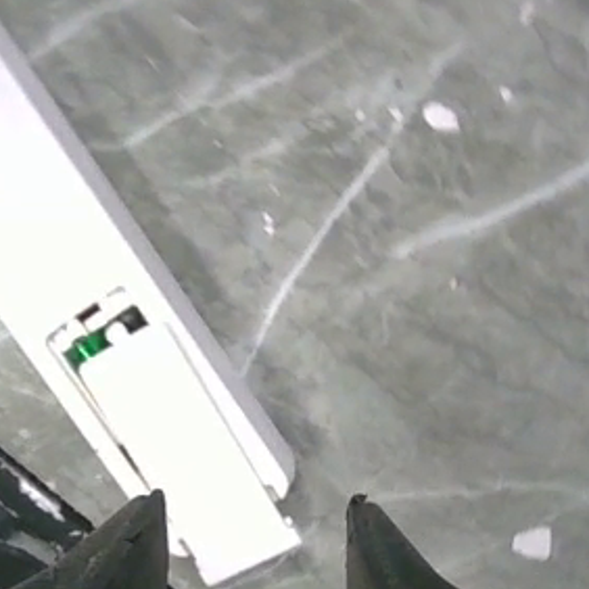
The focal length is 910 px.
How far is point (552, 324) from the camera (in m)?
0.216
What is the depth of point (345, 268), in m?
0.217
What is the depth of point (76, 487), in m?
0.236
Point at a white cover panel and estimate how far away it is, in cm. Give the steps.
Pixel: (170, 418)
Edge pixels: (118, 344), (254, 565)
Size in pixels = √((254 - 118)² + (565 - 344)²) = 259 px
Real size ≈ 6.0 cm
Distance from the camera = focal length × real size / size in pixels = 910 × 6.0 / 259 = 21.1 cm
